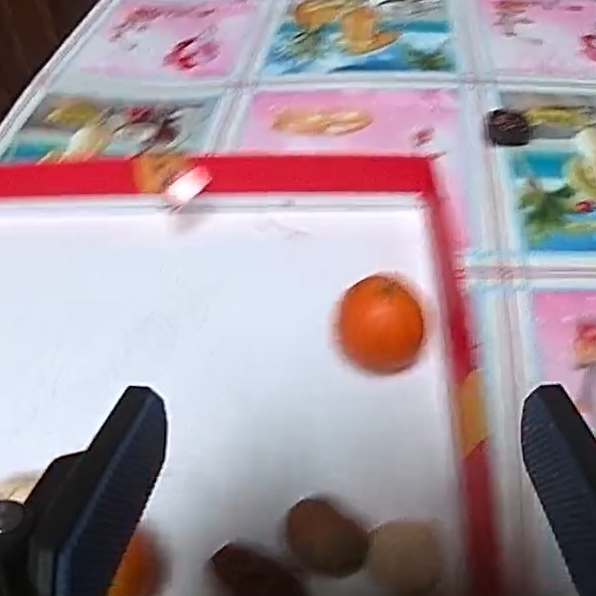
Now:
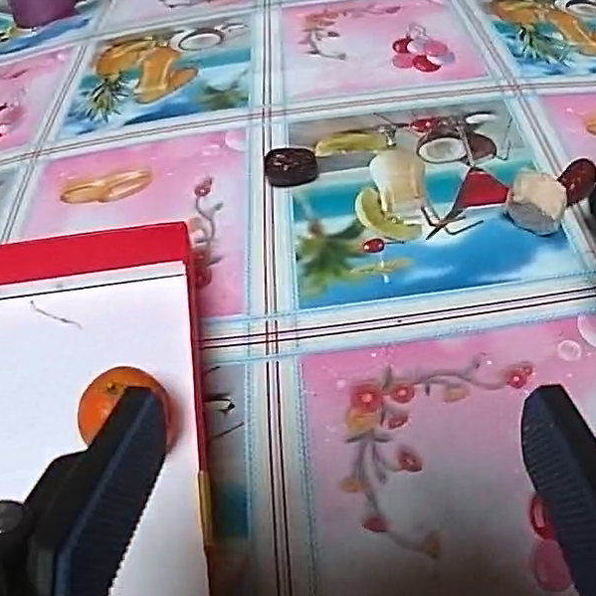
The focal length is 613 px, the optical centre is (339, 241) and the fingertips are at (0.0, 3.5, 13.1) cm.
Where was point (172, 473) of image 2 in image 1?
[418, 383]
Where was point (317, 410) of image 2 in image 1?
[548, 339]
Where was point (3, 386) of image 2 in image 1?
[230, 289]
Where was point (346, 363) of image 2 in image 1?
[571, 302]
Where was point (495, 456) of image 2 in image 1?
out of view
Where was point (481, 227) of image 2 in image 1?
out of view
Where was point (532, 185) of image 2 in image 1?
out of view
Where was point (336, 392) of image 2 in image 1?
[563, 325]
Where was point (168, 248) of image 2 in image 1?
[412, 179]
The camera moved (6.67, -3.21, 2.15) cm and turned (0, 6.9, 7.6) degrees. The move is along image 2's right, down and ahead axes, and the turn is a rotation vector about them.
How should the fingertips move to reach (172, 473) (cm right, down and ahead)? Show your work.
Same point in image 1: (418, 383)
Lens distortion: too large to triangulate
Estimated depth: about 19.6 cm
Right of the camera: about -5.8 cm
Down from the camera: about 8.0 cm
From the fingertips = (right, down, depth) - fingertips = (-5.8, 8.0, 19.6) - (0.0, 3.5, 13.1) = (-5.8, 4.5, 6.5) cm
Between the fingers? no
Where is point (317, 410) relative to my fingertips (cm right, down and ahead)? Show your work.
Same point in image 1: (548, 339)
Lens distortion: too large to triangulate
Estimated depth: about 21.5 cm
Right of the camera: about -0.8 cm
Down from the camera: about 6.1 cm
From the fingertips = (right, down, depth) - fingertips = (-0.8, 6.1, 21.5) - (0.0, 3.5, 13.1) = (-0.8, 2.6, 8.4) cm
Between the fingers? no
